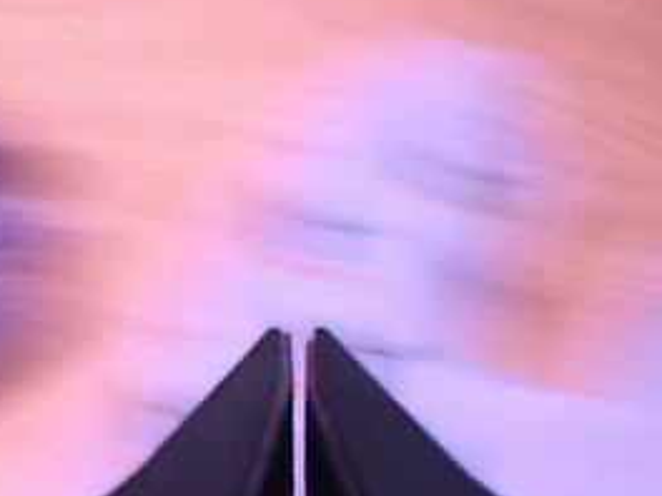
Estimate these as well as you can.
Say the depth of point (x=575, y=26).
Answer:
350 mm
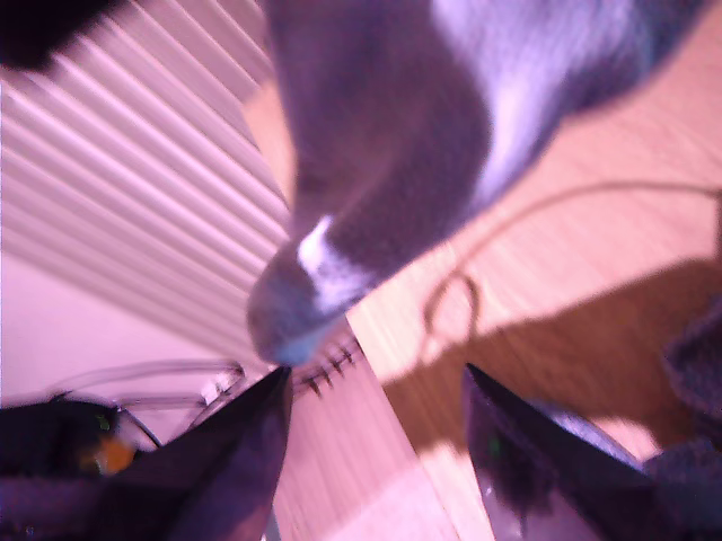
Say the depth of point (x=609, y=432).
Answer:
292 mm
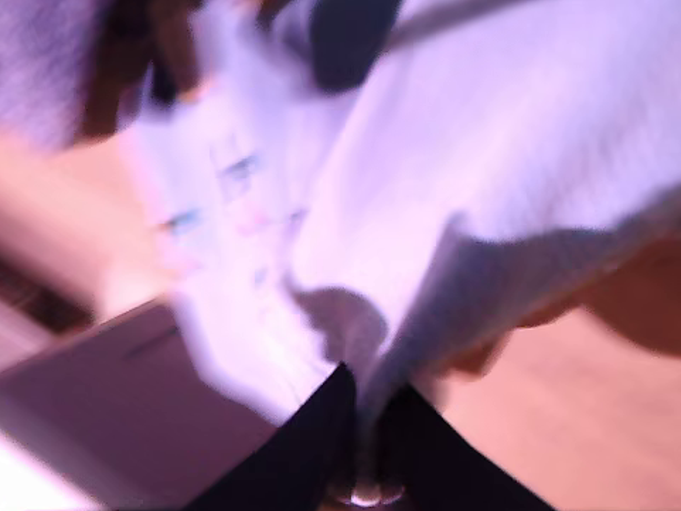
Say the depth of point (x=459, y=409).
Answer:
212 mm
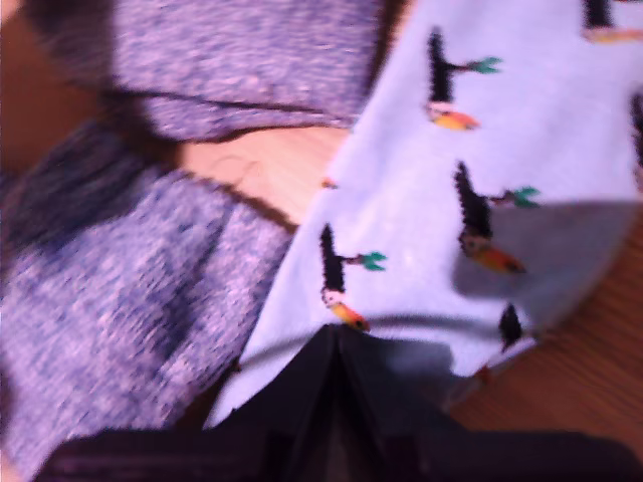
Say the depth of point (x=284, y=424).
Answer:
79 mm
